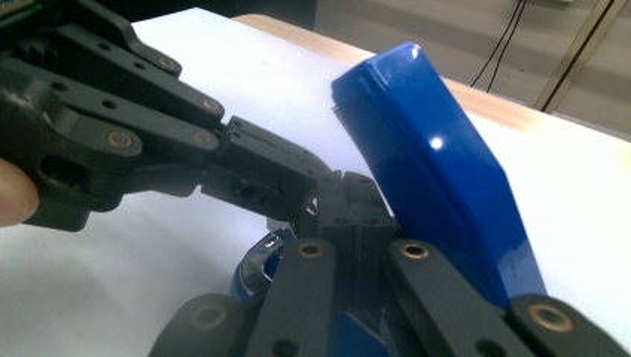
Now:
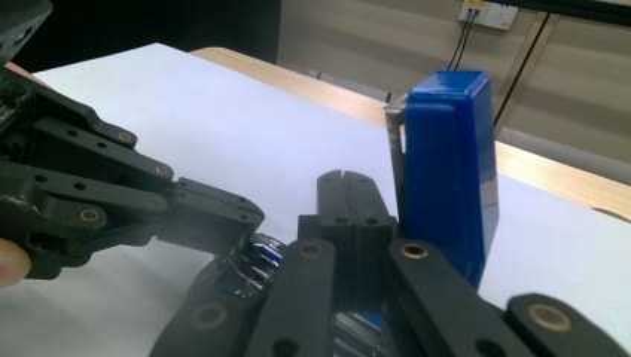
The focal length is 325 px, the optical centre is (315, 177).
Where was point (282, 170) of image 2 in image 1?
[329, 141]
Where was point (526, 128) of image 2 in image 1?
[579, 114]
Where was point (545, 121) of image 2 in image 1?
[604, 106]
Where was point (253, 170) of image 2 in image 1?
[299, 140]
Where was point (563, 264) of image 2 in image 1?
out of view
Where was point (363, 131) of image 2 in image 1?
hidden
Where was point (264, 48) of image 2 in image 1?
[301, 15]
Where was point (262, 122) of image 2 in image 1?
[307, 90]
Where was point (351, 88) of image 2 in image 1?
hidden
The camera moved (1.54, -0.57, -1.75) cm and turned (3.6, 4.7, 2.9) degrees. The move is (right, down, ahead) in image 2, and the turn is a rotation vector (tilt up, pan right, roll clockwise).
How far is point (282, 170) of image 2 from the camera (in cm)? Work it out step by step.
Same point in image 1: (329, 141)
Lens distortion: small
With the camera's turn undone = (329, 141) rotated by (-3.6, -4.7, -2.9) degrees = (301, 162)
Parallax in x = 301 - 282 = 19 px
Pixels from centre = 301 - 315 = -14 px
Depth = (focal length × move right - pixels from centre × move ahead) / parallax = (325 × 1.54 - (-14) × (-1.75)) / 19 = (500.5 - 24.5) / 19 = 476 / 19 = 25.1 cm
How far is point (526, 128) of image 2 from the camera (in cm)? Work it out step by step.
Same point in image 1: (579, 114)
Lens distortion: small
With the camera's turn undone = (579, 114) rotated by (-3.6, -4.7, -2.9) degrees = (532, 126)
Parallax in x = 532 - 526 = 6 px, too small to triangulate
Estimated depth ≈ 123.2 cm
